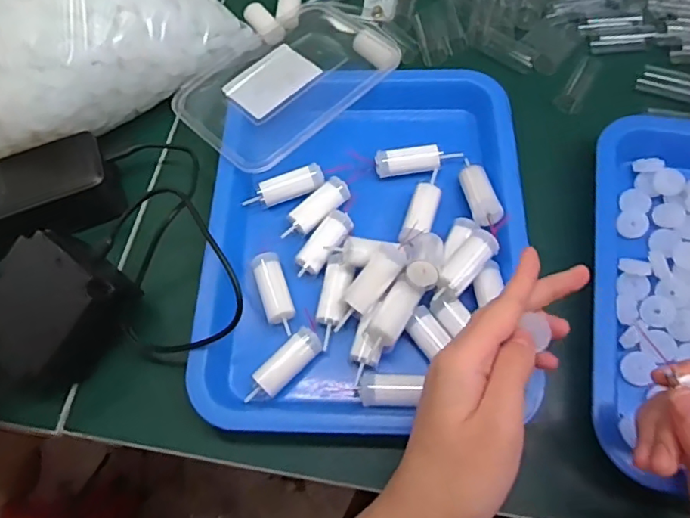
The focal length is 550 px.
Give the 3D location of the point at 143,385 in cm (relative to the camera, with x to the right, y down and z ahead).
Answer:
(-14.0, 8.7, 38.7)

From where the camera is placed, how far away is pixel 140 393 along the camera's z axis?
386mm

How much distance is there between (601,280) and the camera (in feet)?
1.184

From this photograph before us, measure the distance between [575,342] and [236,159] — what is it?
0.275 m

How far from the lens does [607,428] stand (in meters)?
0.323

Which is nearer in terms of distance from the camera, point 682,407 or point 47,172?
point 682,407

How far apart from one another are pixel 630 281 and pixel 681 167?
0.387ft

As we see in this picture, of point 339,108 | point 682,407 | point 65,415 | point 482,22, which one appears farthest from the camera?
point 482,22

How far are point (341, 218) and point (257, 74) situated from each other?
15.0cm

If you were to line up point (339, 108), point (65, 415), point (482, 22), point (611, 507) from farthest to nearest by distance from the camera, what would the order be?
point (482, 22)
point (339, 108)
point (65, 415)
point (611, 507)

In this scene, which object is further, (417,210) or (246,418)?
(417,210)

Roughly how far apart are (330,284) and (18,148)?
25.3 centimetres

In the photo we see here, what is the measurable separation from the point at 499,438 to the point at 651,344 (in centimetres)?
18.1

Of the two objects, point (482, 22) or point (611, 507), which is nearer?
point (611, 507)

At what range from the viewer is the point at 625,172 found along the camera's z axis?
1.373ft

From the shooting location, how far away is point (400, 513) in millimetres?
260

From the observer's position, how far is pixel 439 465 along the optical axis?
25.0 cm

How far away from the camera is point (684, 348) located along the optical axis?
0.363 m

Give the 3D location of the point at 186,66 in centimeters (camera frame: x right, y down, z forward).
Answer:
(-13.2, -16.0, 45.4)

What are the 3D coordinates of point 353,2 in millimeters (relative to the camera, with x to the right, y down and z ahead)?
(8, -246, 520)

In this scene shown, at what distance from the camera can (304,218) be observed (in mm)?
406

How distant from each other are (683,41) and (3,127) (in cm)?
54.2

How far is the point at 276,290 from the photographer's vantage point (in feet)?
1.266
